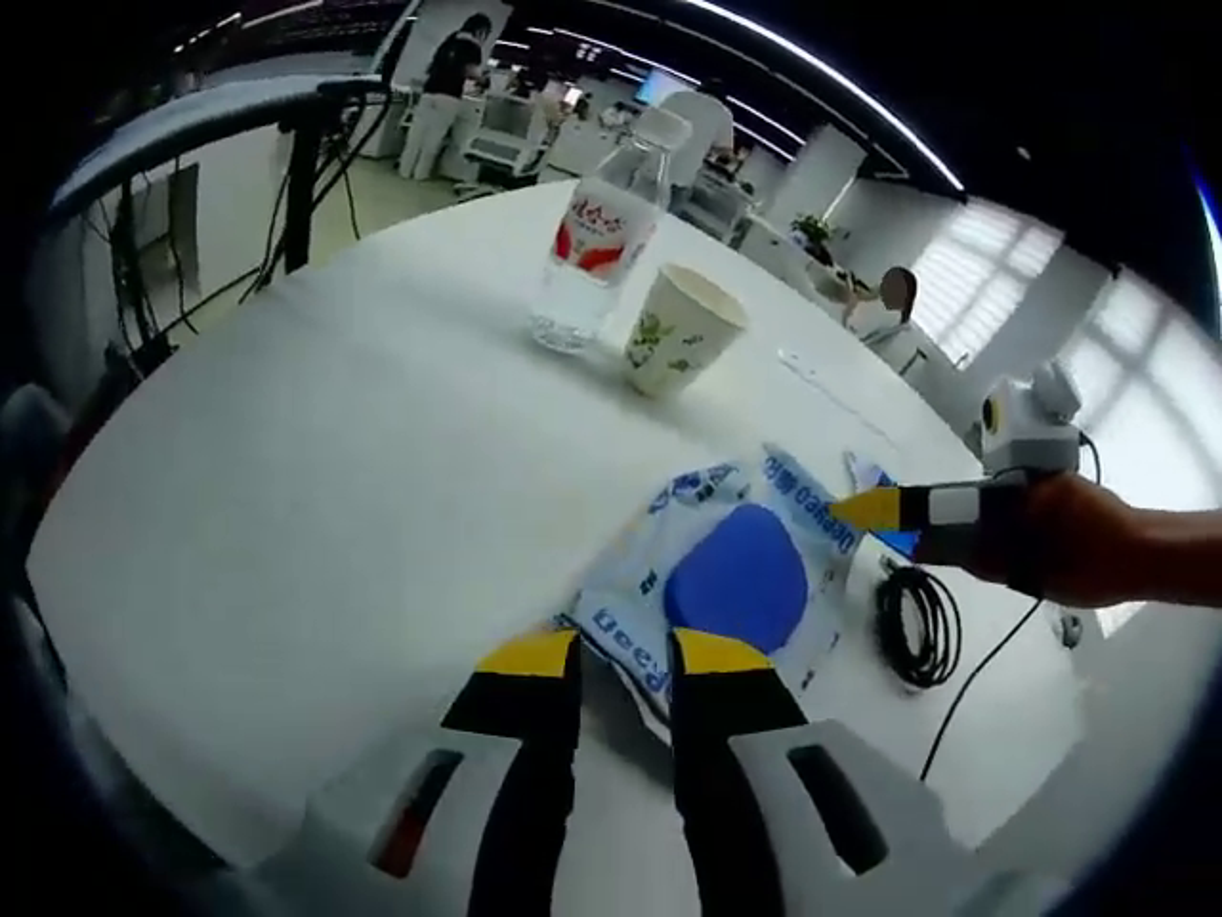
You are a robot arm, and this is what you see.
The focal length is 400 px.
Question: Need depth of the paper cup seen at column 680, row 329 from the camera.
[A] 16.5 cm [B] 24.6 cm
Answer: B

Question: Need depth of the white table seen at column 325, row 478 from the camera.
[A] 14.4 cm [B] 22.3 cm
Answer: A

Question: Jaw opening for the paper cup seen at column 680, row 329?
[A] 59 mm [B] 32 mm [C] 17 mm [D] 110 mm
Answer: A

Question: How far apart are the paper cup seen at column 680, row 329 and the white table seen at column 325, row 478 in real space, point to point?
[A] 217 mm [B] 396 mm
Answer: A

